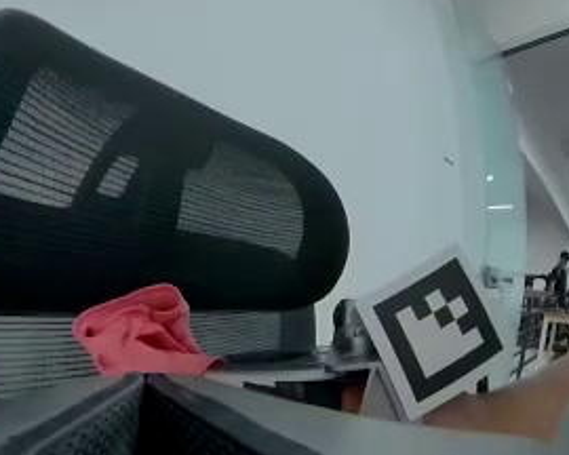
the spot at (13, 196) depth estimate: 10.1 centimeters
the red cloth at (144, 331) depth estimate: 17.7 centimeters
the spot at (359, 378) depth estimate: 17.4 centimeters
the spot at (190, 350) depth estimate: 19.9 centimeters
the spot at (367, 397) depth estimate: 16.5 centimeters
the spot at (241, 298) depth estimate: 27.3 centimeters
